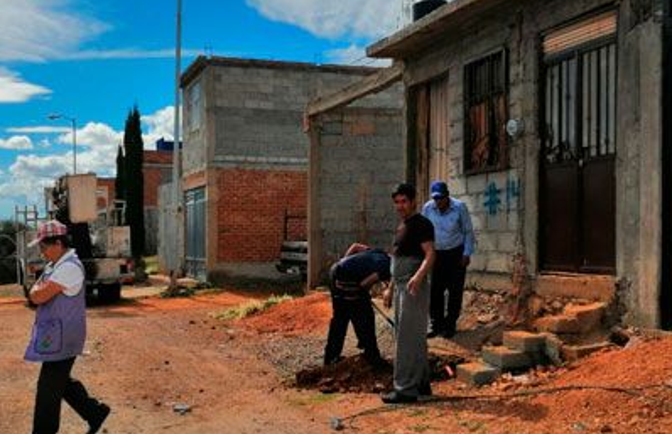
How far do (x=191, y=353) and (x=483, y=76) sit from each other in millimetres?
5308

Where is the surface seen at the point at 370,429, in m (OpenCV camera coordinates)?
(0.26, 1.63, 6.34)

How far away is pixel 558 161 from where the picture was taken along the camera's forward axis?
9.41 meters

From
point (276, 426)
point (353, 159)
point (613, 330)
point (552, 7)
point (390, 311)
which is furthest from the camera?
point (353, 159)

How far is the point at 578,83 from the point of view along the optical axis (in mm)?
9090

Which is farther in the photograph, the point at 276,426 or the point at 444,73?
the point at 444,73

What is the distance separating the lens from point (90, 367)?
31.8 ft

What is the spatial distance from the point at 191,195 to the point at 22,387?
54.9 feet

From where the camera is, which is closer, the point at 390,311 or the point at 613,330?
the point at 613,330

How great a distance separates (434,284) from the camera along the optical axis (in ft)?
30.5

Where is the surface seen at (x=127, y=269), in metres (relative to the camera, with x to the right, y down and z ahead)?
(-4.99, 1.25, 19.51)

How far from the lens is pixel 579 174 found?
9026 mm

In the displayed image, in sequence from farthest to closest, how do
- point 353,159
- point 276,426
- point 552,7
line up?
point 353,159, point 552,7, point 276,426

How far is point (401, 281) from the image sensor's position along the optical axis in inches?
282

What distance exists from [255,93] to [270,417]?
17.2 meters

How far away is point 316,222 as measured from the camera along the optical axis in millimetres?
17771

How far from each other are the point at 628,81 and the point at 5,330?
1054 centimetres

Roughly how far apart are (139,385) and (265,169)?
15.0m

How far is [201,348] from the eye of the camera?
37.3 ft

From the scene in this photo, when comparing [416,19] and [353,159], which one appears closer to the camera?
[416,19]

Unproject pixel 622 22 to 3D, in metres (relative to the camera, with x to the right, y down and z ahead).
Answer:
(2.79, -1.90, 8.29)

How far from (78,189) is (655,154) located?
1378 centimetres

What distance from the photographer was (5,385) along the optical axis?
333 inches
